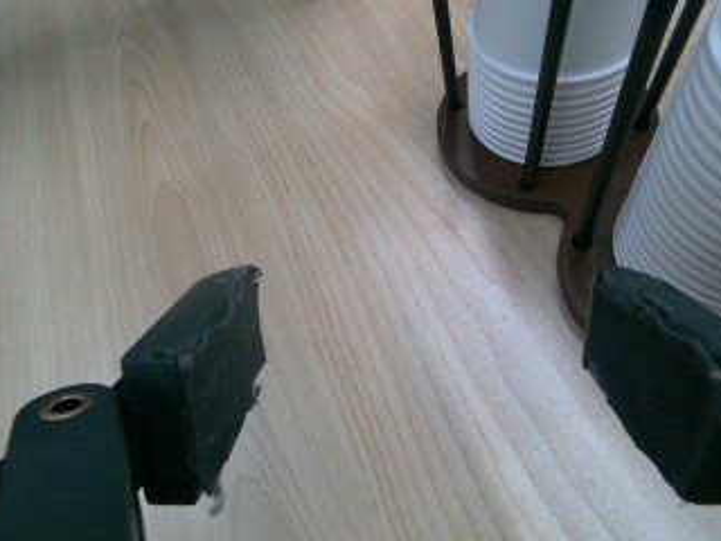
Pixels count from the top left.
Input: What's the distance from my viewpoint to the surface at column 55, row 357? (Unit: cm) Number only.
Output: 24.1
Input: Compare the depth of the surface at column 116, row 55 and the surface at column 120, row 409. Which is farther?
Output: surface at column 116, row 55
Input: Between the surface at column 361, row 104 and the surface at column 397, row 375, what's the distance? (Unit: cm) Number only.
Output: 16.6
